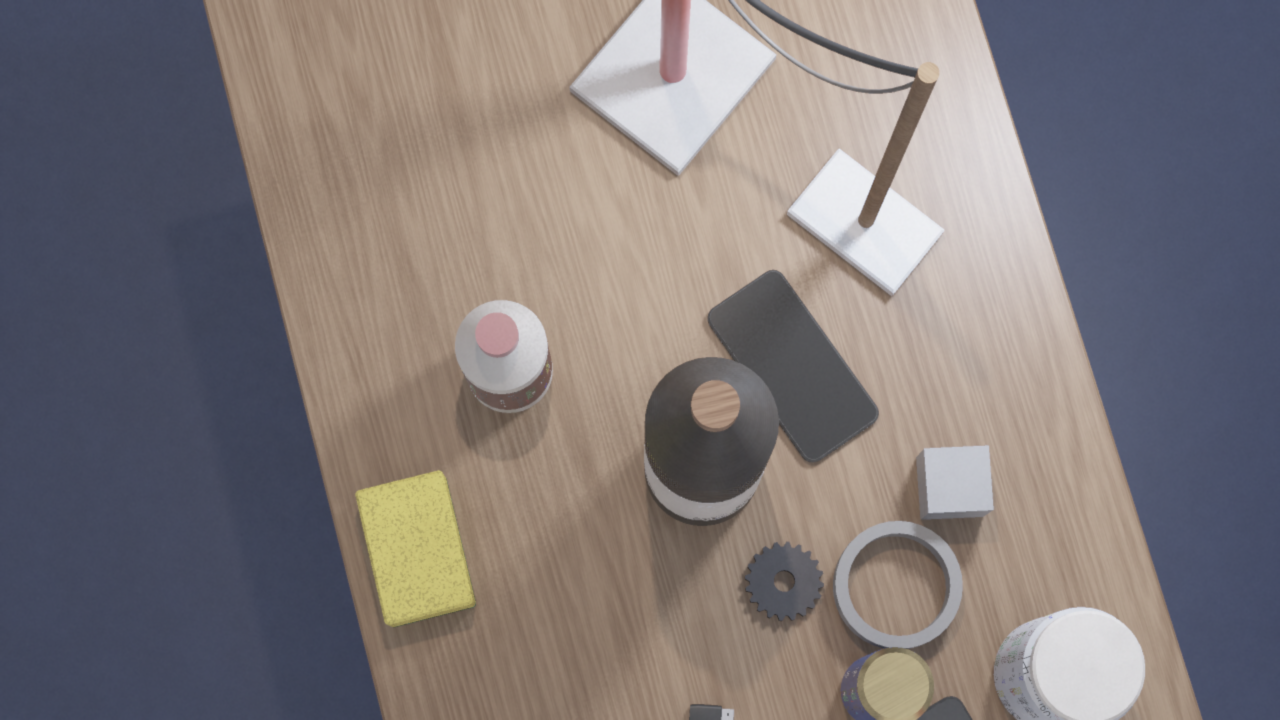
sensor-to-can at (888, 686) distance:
5 ft
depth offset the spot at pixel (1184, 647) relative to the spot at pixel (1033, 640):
3 ft
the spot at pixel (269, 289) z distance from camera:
8 ft
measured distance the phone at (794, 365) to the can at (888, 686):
1 ft
